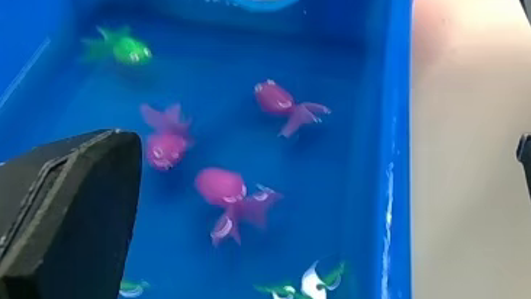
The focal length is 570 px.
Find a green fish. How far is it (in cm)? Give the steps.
Position in the image: (116, 44)
Opposite edges: (84, 45), (145, 45)
Span in the image = 145 − 84 = 61 px
True span ≈ 3.5 cm
Distance = focal length × true span / span in the image = 570 × 3.5 / 61 = 32.7 cm
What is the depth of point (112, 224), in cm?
8.1
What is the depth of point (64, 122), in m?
0.277
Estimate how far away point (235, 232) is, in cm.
22.8
